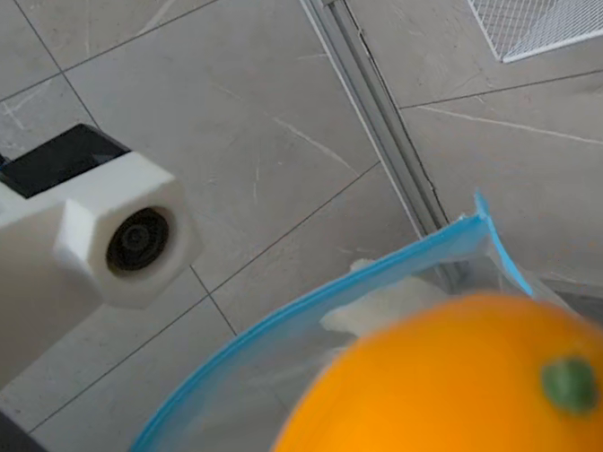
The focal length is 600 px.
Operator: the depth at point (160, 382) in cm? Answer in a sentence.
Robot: In camera coordinates, point (160, 382) has a depth of 70.3 centimeters.
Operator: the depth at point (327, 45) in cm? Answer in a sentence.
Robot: In camera coordinates, point (327, 45) has a depth of 75.1 centimeters.
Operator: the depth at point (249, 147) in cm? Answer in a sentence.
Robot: In camera coordinates, point (249, 147) has a depth of 72.6 centimeters.
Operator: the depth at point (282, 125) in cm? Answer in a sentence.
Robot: In camera coordinates, point (282, 125) has a depth of 74.0 centimeters.
